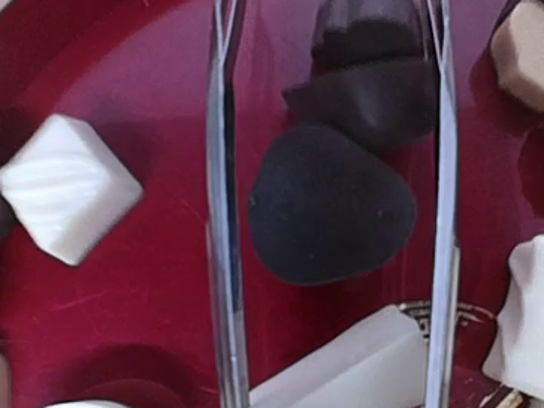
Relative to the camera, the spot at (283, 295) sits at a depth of 12 cm.
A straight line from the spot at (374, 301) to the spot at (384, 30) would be 6 cm long.
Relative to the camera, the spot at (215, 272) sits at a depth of 11 cm.
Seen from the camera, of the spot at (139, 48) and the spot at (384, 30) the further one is the spot at (139, 48).
